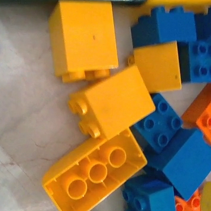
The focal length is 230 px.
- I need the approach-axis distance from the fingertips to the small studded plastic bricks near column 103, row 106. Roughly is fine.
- 5 centimetres.
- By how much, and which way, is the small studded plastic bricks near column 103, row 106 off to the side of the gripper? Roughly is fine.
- 1 centimetre right.
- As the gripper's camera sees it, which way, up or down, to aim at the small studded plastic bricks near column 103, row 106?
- Up.
